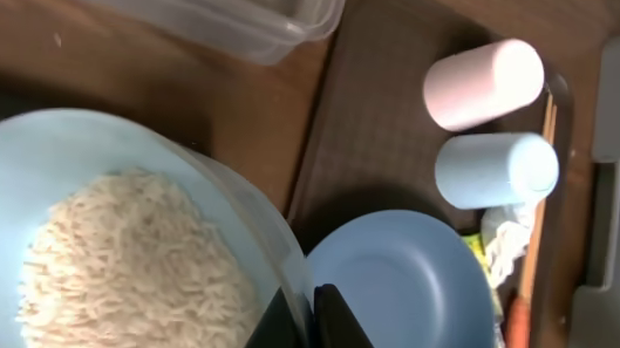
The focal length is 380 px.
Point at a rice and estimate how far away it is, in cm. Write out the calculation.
Pixel: (138, 308)
Endpoints: (24, 274), (244, 274)
Apparent size = 244 − 24 = 220 px
Physical size ≈ 8.7 cm
Depth = focal length × physical size ÷ apparent size = 380 × 8.7 ÷ 220 = 15.0 cm
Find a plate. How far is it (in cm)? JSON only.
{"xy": [400, 265], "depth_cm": 35.0}
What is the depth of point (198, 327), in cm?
14.1
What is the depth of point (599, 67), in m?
0.48
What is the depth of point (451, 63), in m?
0.36
